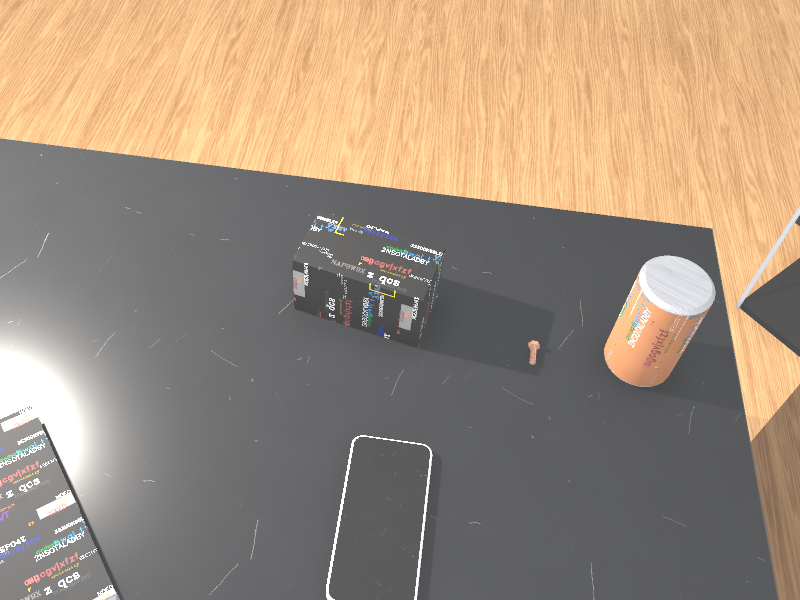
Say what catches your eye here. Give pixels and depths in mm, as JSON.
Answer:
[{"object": "box", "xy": [367, 278], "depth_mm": 751}]

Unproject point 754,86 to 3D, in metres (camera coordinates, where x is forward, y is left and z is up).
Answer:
(2.389, -1.020, 0.614)

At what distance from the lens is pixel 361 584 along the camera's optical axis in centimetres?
64.8

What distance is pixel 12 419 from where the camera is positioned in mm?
704

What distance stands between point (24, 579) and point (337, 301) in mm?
345

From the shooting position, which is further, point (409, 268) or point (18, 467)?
point (409, 268)

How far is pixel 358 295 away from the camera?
2.514 ft

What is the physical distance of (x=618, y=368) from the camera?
0.784 metres

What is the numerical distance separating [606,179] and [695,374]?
1370 millimetres

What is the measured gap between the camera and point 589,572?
0.676m

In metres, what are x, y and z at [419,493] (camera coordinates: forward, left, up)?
(0.698, -0.016, -0.163)

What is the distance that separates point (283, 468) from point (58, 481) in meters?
0.181

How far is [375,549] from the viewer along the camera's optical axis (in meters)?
0.666

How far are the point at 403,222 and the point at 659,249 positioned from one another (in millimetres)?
280

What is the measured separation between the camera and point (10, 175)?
900 millimetres

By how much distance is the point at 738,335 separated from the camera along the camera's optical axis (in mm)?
1823

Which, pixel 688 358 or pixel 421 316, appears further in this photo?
pixel 688 358

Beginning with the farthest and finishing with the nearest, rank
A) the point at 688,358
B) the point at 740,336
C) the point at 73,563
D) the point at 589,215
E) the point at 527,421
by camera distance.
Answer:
the point at 740,336, the point at 589,215, the point at 688,358, the point at 527,421, the point at 73,563
